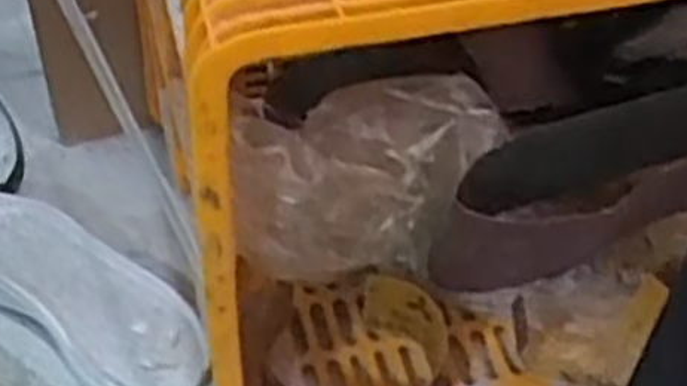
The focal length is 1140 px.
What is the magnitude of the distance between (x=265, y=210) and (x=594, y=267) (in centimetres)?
28.3

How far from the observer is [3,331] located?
0.948 meters

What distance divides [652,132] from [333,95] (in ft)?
0.902

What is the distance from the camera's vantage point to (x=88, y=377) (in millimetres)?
913

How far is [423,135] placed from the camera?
957 mm

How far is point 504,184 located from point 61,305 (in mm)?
381

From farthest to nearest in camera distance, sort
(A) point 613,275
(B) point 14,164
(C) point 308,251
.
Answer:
1. (B) point 14,164
2. (A) point 613,275
3. (C) point 308,251

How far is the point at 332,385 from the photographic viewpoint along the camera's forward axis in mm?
930

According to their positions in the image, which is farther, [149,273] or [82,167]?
[82,167]

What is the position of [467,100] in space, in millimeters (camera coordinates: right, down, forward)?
(103, -78, 961)

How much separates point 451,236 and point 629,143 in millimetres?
201

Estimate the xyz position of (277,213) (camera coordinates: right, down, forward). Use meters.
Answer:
(-0.049, 0.015, 0.849)

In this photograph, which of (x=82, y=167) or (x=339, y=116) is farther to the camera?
(x=82, y=167)

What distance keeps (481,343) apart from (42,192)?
0.423 m

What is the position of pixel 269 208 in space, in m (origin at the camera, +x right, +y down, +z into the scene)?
(-0.055, 0.011, 0.846)

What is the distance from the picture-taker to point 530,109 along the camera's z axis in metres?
1.034

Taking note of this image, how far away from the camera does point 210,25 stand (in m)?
0.527

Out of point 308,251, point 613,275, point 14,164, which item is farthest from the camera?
point 14,164

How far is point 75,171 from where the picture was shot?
106.2 centimetres

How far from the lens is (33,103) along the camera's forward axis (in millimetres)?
1086

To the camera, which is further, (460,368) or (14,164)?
(14,164)

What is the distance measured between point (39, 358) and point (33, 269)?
0.078 meters

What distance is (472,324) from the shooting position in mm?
947
